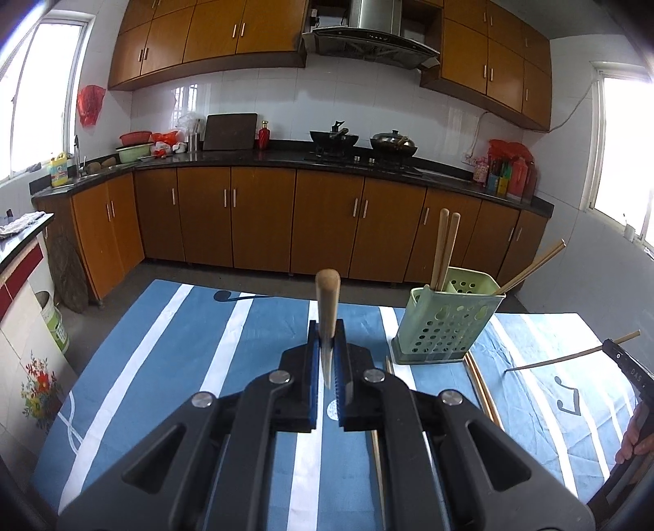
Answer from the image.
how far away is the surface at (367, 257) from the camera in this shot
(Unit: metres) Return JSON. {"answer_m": 1.57}
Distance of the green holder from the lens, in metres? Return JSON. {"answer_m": 0.31}
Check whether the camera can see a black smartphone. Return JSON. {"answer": false}
